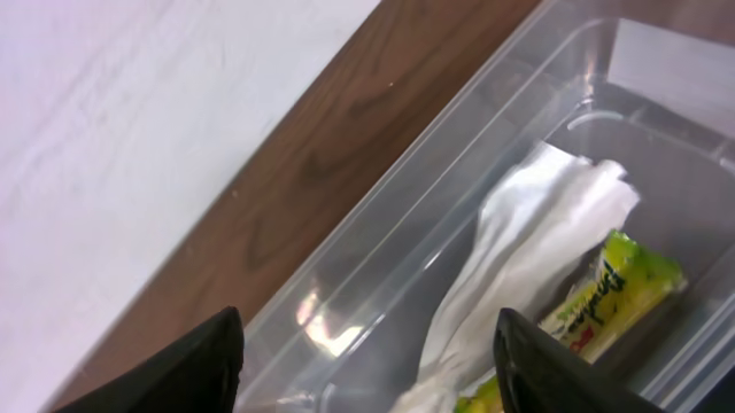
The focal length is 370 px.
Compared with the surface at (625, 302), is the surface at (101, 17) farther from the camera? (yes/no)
Yes.
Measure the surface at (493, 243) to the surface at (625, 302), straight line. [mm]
About 73 mm.
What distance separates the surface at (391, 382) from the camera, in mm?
About 239 mm.
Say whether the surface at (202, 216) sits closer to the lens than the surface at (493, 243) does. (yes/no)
No.
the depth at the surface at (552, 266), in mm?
About 209 mm.
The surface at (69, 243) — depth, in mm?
About 312 mm.
